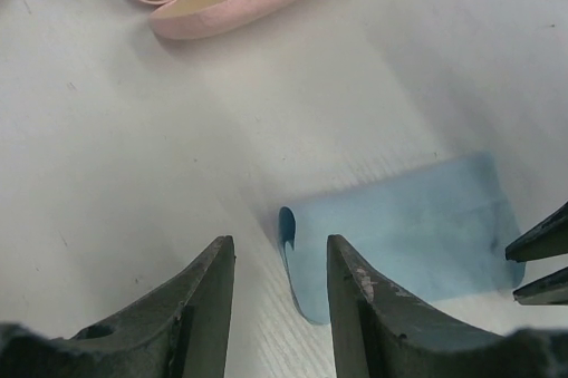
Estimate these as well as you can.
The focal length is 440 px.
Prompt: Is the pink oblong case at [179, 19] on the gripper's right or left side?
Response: Should be left.

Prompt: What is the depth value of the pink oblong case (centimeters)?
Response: It's about 17.1 centimetres away.

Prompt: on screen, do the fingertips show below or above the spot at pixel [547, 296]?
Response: In the photo, the fingertips are above the spot at pixel [547, 296].

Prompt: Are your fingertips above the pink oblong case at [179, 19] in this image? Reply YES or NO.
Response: NO.

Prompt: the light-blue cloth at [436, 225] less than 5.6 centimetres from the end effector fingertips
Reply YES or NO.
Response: NO

